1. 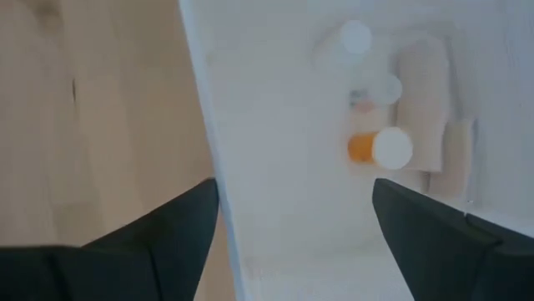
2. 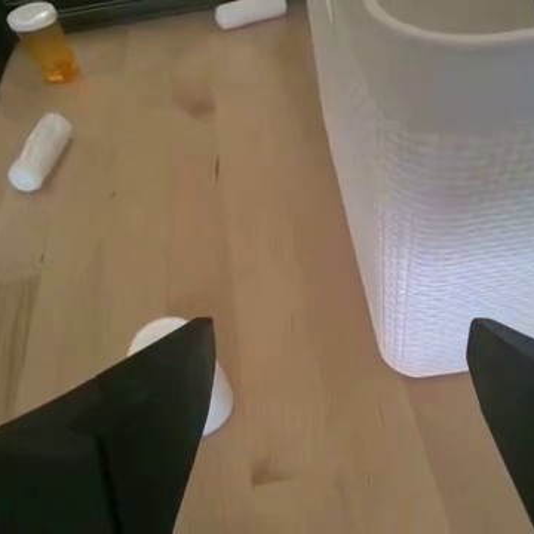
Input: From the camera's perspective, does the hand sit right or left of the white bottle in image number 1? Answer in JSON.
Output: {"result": "left"}
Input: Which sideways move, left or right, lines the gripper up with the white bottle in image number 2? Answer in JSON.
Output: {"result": "left"}
